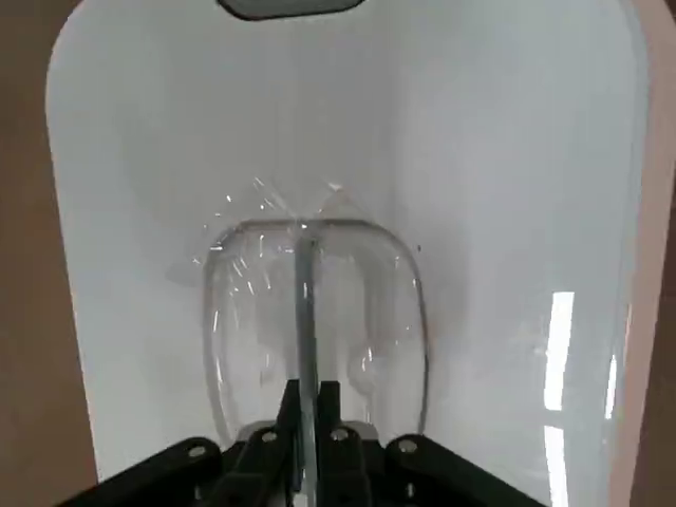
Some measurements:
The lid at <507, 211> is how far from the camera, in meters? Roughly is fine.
The depth is 0.15 m.
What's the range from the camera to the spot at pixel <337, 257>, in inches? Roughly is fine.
Its depth is about 6 in.
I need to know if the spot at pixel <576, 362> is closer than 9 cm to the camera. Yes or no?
No.
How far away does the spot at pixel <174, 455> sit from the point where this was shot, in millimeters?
About 101 mm.
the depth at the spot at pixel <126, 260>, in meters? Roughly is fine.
Approximately 0.18 m.
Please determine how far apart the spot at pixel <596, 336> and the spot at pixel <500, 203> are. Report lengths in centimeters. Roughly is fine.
Somewhere around 6 cm.
